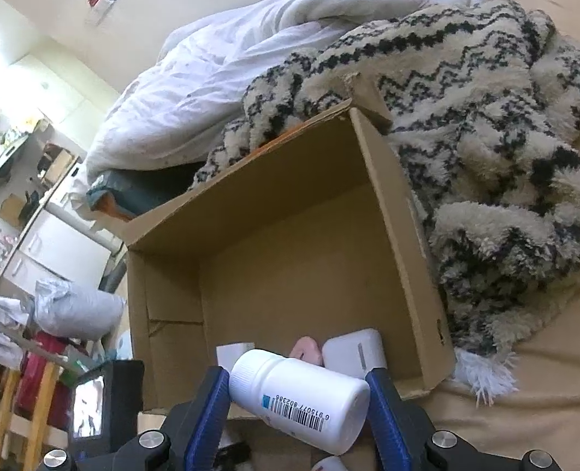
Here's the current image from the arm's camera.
Query: From the camera's point of view, how much farther is the spot at [30, 180] than the patterned fleece @ [493, 131]?
Result: 2.270m
Query: From the camera's point of view, how much farther is the spot at [482, 310] than the white bottle @ [302, 401]?
Result: 0.118m
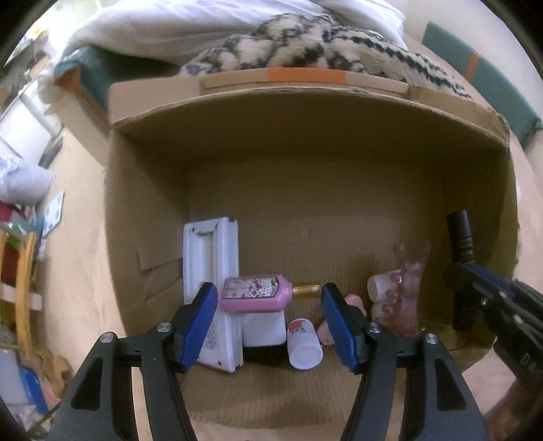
Query: From the camera's point of view, how much farther is the small white bottle @ [303, 344] than the open cardboard box @ [305, 112]?
Result: 0.048m
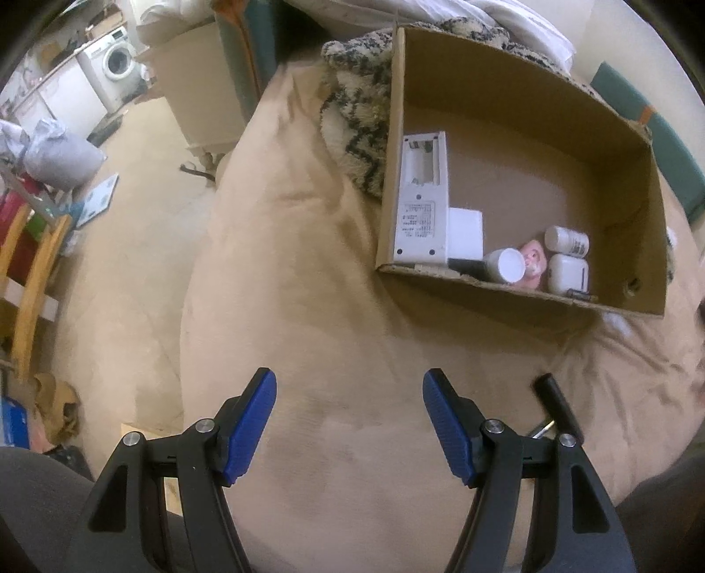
Query: From the camera's point of view, how much farther is the beige bedcover @ [309, 265] than the spot at [219, 459]?
Result: 0.154m
